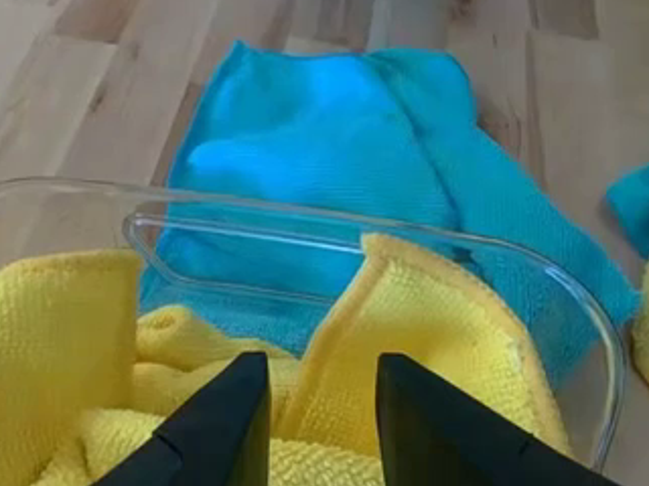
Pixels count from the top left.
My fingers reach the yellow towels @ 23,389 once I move 6.9 cm left, 2.4 cm down and 4.0 cm forward.
